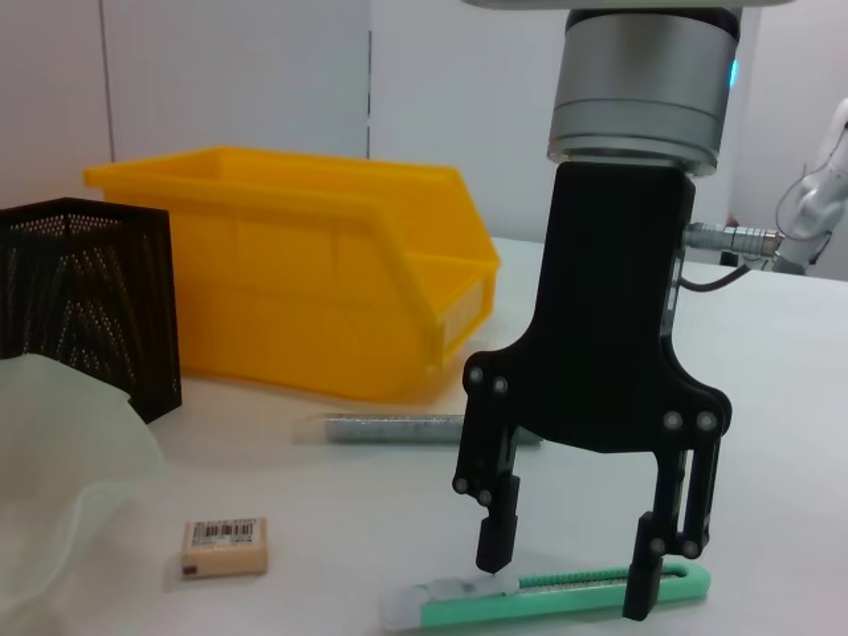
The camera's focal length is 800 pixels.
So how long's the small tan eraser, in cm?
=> 3.1
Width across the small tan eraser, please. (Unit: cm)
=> 2.1
